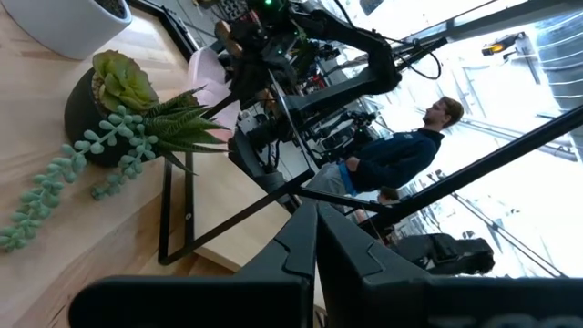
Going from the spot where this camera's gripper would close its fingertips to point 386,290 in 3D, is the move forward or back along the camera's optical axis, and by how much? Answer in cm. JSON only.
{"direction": "back", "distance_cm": 6.0}

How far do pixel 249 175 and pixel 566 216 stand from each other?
400.4cm

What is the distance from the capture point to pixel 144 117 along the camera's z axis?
278 millimetres

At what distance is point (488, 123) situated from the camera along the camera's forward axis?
381.2 cm

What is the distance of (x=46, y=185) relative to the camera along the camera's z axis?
0.743 feet

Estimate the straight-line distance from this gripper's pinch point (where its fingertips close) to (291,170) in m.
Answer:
0.679

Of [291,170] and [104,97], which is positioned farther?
[291,170]

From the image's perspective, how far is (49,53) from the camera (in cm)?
31.9

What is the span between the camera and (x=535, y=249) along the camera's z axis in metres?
3.608

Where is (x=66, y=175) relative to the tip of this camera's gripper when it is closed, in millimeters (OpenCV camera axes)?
(-195, -12, 129)

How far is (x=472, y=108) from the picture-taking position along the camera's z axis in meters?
3.953

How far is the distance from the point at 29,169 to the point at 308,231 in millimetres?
265

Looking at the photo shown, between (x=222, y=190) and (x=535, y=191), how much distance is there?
13.916 feet

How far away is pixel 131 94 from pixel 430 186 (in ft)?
2.384

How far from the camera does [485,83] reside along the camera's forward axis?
369.3 cm

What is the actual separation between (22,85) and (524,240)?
479.4 centimetres

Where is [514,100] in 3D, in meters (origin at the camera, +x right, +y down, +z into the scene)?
(2.545, -0.765, 3.372)

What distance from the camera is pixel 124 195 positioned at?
30.9cm

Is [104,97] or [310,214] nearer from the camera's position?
[310,214]

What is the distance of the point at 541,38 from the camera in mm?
2273

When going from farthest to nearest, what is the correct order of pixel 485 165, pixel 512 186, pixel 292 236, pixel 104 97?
pixel 512 186 → pixel 485 165 → pixel 104 97 → pixel 292 236

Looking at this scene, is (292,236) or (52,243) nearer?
(292,236)

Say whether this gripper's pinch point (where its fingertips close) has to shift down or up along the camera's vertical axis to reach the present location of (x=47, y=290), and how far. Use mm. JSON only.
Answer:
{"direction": "down", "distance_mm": 66}

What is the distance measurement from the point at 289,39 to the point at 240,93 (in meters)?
0.174

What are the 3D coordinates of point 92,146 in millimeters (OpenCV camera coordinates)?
(-169, -17, 246)

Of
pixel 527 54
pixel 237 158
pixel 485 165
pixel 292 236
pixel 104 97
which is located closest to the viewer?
pixel 292 236

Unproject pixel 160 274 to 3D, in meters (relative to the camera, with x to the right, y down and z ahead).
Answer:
(-0.133, 0.108, 0.295)
